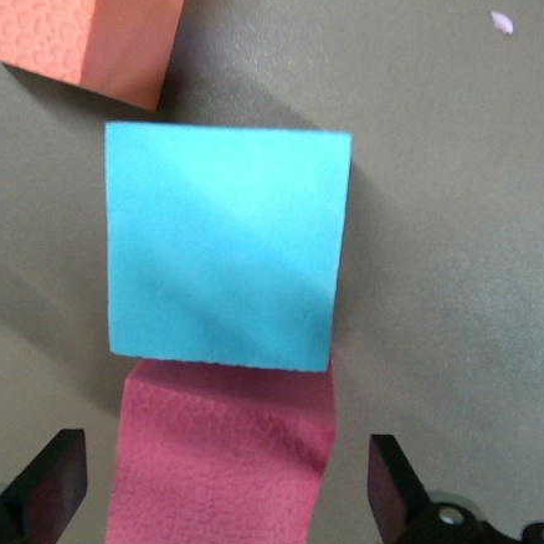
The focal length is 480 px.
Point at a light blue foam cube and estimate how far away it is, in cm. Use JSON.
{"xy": [220, 242], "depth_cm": 12.0}
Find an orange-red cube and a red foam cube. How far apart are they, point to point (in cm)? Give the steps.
Orange-red cube: pixel (31, 25), depth ≈ 10.8 cm
Red foam cube: pixel (220, 477), depth ≈ 13.5 cm
Gap in the image plane ≈ 12.0 cm
Depth gap = 13.5 − 10.8 = 2.7 cm
Distance = √(gap in the image plane² + depth gap²) = √(12.0² + 2.7²) = 12.3 cm
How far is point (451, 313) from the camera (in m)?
0.179
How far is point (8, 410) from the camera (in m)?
0.206
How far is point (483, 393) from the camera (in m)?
0.186
